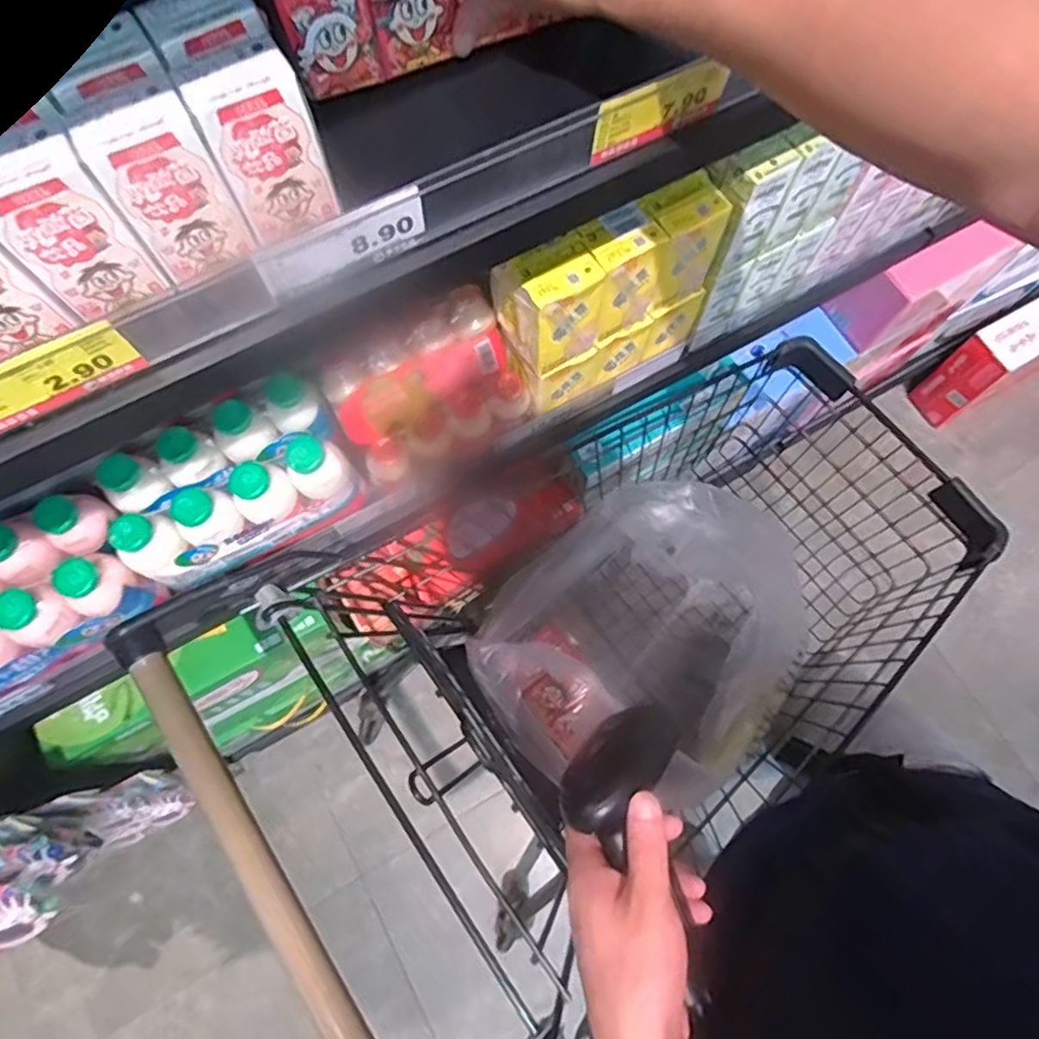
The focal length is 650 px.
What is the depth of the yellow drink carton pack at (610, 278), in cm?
61.5
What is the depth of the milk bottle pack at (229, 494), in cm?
60.4
